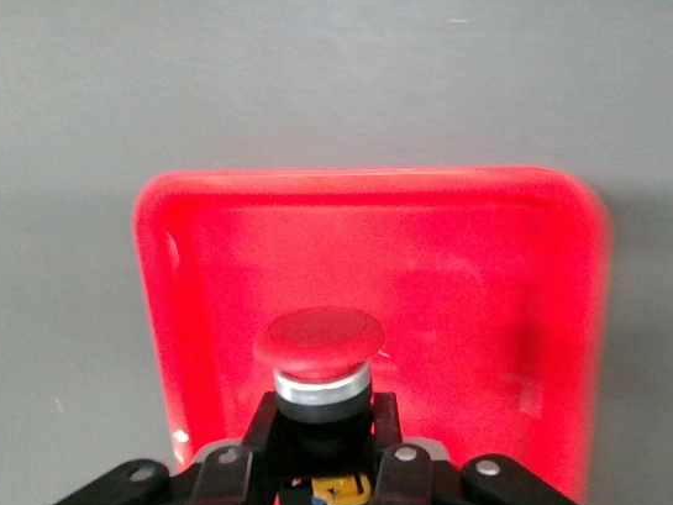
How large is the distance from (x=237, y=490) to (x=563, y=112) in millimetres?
231

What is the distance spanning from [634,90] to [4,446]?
21.90 inches

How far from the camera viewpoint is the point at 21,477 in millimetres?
447

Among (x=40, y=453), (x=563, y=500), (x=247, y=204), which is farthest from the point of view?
(x=40, y=453)

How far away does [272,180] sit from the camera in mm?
286

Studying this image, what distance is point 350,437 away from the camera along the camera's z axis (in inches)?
5.11

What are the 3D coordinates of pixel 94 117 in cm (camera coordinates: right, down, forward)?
(-15.7, -8.8, 31.9)

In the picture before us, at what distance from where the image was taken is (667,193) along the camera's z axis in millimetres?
237

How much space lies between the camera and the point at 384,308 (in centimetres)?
29.8

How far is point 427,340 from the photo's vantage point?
0.971ft

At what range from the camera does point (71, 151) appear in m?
0.33

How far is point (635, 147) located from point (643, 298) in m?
0.08

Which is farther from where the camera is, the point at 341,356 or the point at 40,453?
the point at 40,453

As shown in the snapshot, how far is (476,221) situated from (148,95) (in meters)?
0.21

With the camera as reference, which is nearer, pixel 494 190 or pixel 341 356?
pixel 341 356

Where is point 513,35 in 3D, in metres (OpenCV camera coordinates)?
(0.089, -0.110, 0.238)

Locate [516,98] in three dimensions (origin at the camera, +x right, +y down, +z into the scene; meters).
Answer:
(0.094, -0.080, 0.245)

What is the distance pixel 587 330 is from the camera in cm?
25.1

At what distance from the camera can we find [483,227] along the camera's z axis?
26.7 cm

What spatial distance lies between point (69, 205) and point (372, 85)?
230 mm

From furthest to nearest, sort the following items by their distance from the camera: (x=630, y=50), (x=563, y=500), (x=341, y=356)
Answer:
1. (x=630, y=50)
2. (x=341, y=356)
3. (x=563, y=500)

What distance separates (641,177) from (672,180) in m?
0.01
